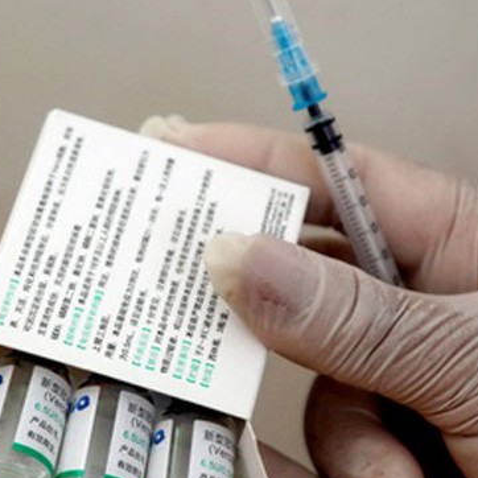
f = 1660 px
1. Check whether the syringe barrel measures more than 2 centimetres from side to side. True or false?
false
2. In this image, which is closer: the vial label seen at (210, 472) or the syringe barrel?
the vial label
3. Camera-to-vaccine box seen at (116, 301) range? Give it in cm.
29.9 centimetres
